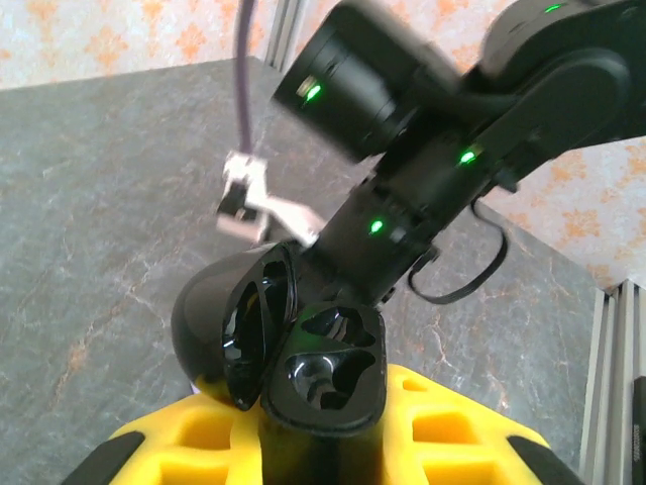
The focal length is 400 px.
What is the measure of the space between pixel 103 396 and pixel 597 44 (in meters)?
0.330

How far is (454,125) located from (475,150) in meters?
0.017

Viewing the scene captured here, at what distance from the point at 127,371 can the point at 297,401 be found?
0.867 ft

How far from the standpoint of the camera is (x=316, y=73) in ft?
0.627

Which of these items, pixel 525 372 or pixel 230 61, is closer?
pixel 525 372

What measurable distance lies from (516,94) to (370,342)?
143mm

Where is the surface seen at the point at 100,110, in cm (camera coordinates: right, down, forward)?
(-26.8, -16.3, 48.5)

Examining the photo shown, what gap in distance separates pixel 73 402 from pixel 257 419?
9.94 inches

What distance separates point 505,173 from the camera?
196 mm

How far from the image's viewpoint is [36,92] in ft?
1.542

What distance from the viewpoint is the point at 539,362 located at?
420 mm

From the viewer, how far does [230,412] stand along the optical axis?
0.068m

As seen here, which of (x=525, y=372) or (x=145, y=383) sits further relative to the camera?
(x=525, y=372)

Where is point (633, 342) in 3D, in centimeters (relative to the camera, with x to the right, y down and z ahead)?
(40.2, 12.6, 50.2)

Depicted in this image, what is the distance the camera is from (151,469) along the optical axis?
5.4cm

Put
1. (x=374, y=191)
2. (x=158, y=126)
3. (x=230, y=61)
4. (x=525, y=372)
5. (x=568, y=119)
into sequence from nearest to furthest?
(x=568, y=119)
(x=374, y=191)
(x=525, y=372)
(x=158, y=126)
(x=230, y=61)

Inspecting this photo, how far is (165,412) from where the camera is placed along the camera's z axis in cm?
6.8

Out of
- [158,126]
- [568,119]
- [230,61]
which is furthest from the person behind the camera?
[230,61]

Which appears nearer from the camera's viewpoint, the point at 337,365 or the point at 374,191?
the point at 337,365

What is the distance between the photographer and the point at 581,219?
2.008 ft

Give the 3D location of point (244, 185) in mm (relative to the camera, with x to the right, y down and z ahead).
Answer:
(-46, -36, 248)

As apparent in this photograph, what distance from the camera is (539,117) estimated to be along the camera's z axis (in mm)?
167
